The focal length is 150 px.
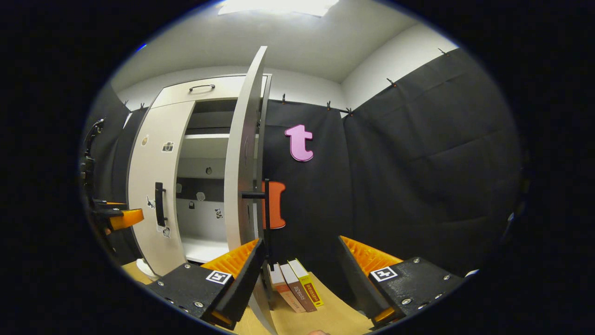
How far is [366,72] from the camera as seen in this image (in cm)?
124.3

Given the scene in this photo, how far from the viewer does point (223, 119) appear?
1.750ft

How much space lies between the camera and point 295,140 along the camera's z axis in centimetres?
90.3

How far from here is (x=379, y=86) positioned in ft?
3.577

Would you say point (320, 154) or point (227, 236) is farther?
point (320, 154)

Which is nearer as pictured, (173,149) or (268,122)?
(173,149)

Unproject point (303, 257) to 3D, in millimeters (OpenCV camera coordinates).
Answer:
(30, 582, 742)

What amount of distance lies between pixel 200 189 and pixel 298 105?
0.878 meters

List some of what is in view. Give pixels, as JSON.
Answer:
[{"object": "wooden floor", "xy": [334, 317]}]

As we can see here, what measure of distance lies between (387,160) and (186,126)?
0.901 m

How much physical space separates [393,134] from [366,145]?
0.229 meters

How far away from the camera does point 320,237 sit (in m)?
0.798

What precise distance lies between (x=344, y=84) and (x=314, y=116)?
1256 millimetres

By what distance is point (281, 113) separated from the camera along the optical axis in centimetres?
92.8

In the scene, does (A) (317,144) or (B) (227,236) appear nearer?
(B) (227,236)

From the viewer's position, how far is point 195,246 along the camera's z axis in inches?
15.36

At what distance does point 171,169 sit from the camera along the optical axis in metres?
0.288

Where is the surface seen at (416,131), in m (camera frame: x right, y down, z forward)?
(0.555, -0.212, 0.514)
